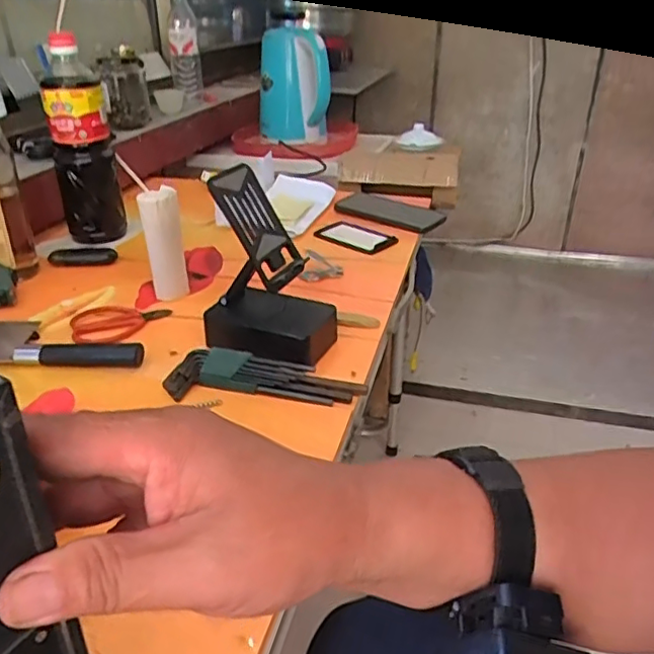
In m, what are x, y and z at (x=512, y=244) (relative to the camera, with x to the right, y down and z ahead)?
(0.583, -0.259, 1.922)

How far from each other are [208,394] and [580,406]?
40.54 inches

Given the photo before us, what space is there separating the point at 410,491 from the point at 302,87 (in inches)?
49.77

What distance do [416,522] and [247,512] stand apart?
0.230ft

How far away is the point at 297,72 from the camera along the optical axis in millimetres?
1313

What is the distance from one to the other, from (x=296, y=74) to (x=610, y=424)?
101.3cm

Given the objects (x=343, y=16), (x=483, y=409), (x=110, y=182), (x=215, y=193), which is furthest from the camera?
(x=343, y=16)

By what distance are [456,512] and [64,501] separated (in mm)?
153

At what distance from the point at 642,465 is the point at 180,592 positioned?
22.6cm

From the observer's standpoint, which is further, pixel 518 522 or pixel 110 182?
pixel 110 182

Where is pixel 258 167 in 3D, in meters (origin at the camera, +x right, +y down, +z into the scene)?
(-0.118, -0.276, 1.058)

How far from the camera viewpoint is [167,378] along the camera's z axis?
0.56 meters

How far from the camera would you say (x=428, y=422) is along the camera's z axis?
1316mm

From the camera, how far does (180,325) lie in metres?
0.66

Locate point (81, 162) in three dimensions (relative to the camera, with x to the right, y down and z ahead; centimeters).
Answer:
(-32.1, -21.5, 80.0)

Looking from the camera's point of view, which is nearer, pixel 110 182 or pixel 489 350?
pixel 110 182

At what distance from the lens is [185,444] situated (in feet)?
0.69

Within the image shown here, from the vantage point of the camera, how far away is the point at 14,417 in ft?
0.56

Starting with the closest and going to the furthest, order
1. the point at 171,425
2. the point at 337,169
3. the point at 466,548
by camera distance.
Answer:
the point at 171,425 < the point at 466,548 < the point at 337,169

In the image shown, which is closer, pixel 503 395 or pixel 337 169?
pixel 337 169

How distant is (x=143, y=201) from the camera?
2.114 feet

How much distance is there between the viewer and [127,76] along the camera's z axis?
106.5 cm

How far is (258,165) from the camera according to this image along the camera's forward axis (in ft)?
3.46
